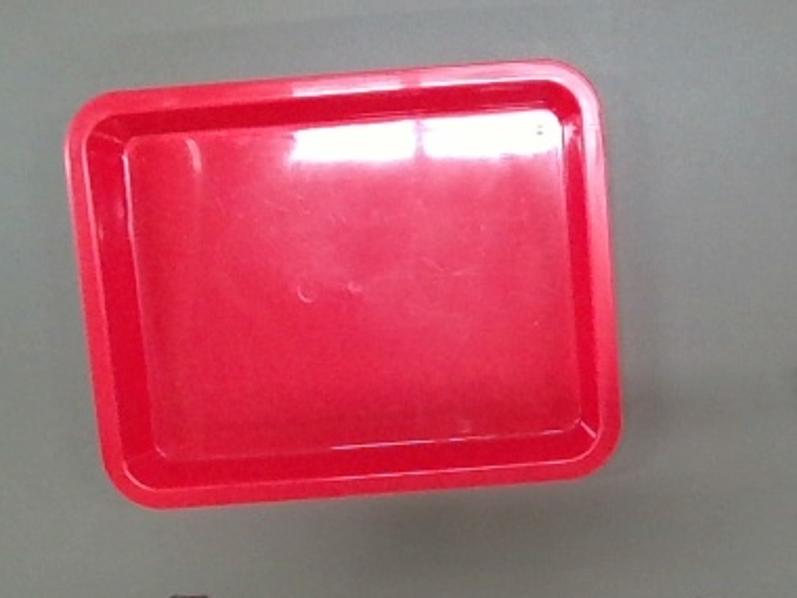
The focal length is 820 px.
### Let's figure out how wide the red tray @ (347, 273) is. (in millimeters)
About 331 millimeters across.

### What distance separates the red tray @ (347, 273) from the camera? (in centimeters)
It's about 53.8 centimeters away.

